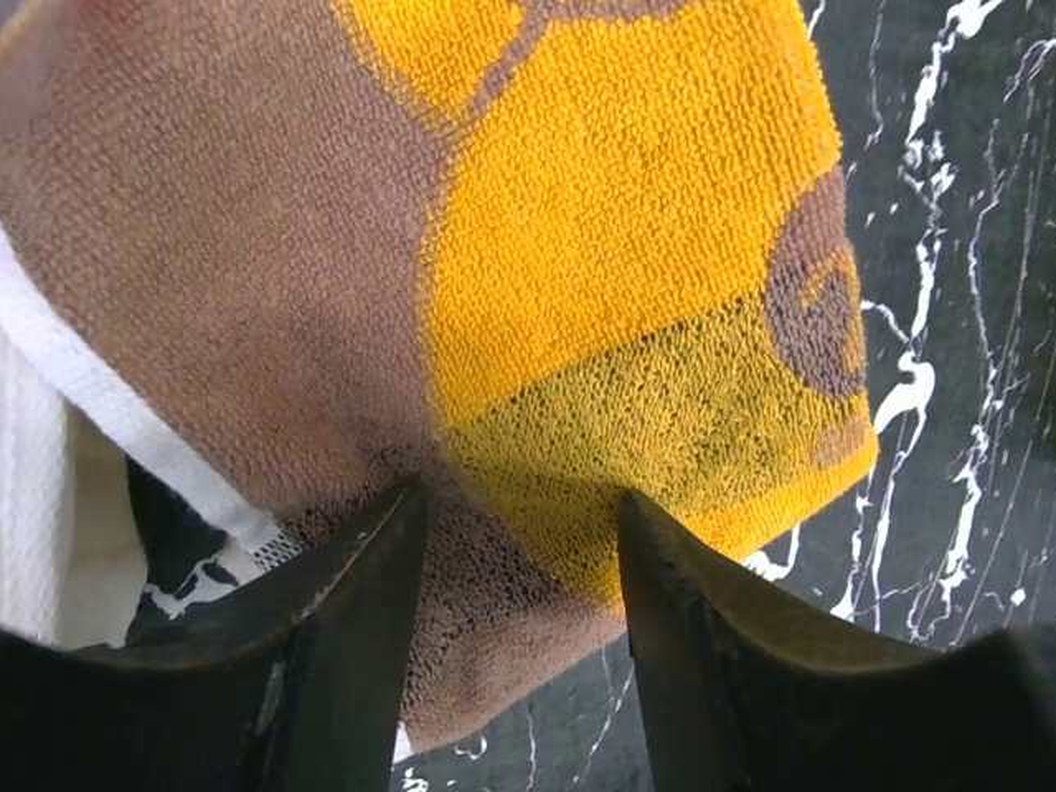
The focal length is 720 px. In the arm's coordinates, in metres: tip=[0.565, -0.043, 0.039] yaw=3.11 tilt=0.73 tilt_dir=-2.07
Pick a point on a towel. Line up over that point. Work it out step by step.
Towel: at (386, 238)
Spot straight below the gripper: (517, 492)
Error right in the image: about -0.026 m
Error up in the image: about 0.051 m
Image right, in the arm's axes = (cos(yaw), sin(yaw)) = (cos(3.11), sin(3.11)) = (-1.000, 0.032)
Image up, in the arm's axes = (-sin(yaw), cos(yaw)) = (-0.032, -1.000)
Move = error right * image right + error up * image up = -0.026 * (-1.000, 0.032) + 0.051 * (-0.032, -1.000) = (0.024, -0.052) m
New position = tip + move = (0.565, -0.043) + (0.024, -0.052) = (0.589, -0.095) m
Distance to move = sqrt(0.024^2 + (-0.052)^2) = 0.057 m
Lined up to begin with (within 0.02 m)? 0.057 >= 0.02, so no
